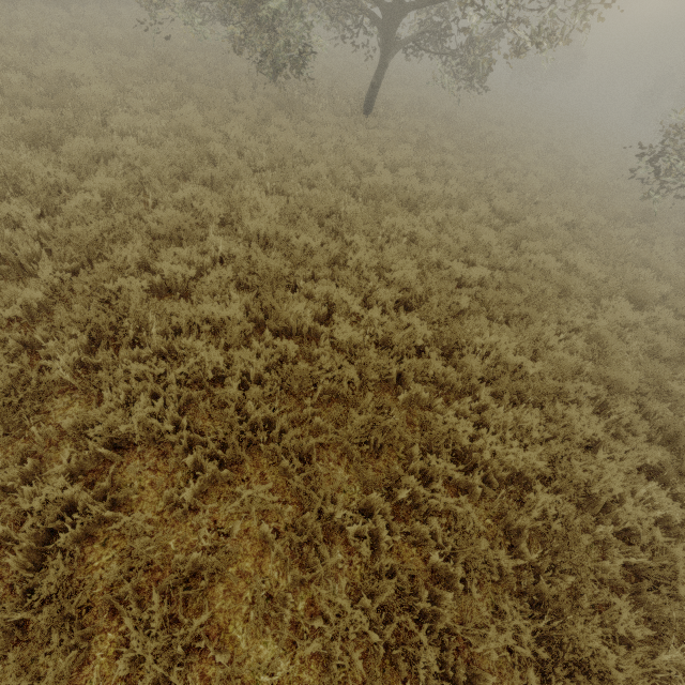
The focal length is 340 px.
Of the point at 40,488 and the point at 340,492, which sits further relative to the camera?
the point at 340,492

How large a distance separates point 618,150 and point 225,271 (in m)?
28.9

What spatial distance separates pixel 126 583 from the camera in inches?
110

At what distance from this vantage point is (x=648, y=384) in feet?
20.2

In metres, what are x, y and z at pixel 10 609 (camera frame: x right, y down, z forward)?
(-2.37, 1.90, 2.44)

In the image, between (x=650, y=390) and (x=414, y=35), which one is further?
(x=414, y=35)

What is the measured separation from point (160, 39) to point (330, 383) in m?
18.6

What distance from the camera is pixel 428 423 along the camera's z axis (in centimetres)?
442

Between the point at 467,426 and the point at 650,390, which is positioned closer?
the point at 467,426

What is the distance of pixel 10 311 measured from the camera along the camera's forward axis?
157 inches

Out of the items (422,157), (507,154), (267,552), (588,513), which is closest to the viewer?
(267,552)

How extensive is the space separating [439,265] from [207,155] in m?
6.05

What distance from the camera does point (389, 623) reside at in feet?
10.1

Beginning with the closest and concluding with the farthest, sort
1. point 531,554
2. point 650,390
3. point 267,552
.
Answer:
point 267,552 < point 531,554 < point 650,390

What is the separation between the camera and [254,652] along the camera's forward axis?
9.34 feet

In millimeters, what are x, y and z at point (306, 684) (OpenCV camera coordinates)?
(-292, 2789, 2793)

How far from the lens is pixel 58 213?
5785 millimetres

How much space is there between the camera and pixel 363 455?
4.28 m

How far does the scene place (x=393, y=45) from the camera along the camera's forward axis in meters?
12.4

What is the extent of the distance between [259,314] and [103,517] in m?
3.07

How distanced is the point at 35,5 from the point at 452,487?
21720mm

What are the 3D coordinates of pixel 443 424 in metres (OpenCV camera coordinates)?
(1.32, 1.07, 4.48)
